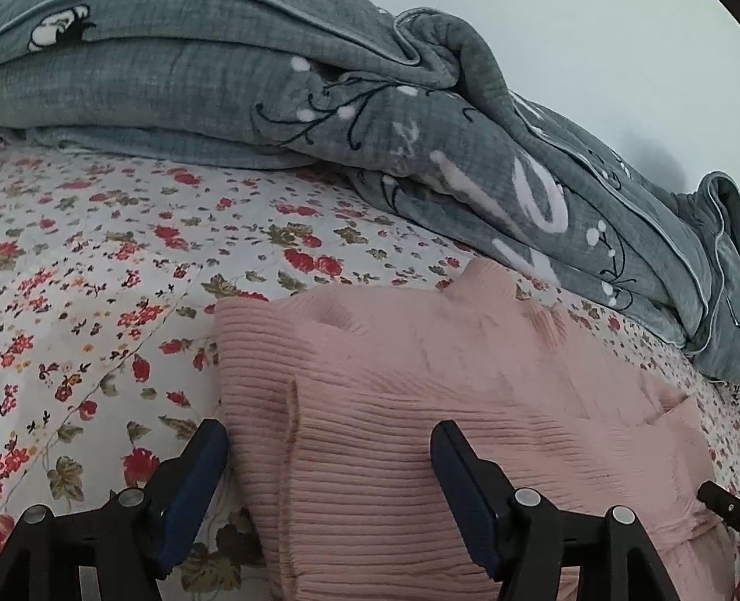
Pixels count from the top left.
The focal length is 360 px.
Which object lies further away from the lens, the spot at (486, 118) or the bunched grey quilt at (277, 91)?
the spot at (486, 118)
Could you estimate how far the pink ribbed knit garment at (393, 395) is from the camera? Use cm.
12.3 cm
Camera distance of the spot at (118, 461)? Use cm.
8.8 cm
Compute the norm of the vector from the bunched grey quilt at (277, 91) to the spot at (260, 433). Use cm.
28.1 cm
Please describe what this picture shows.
A gripper with dark fingers is positioned over a folded pink ribbed fabric item on a floral sheet, with a bunched grey blanket lying behind it against a pale wall.
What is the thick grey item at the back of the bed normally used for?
Keeping warm in bed
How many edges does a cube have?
Twelve
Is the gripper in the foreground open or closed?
Open
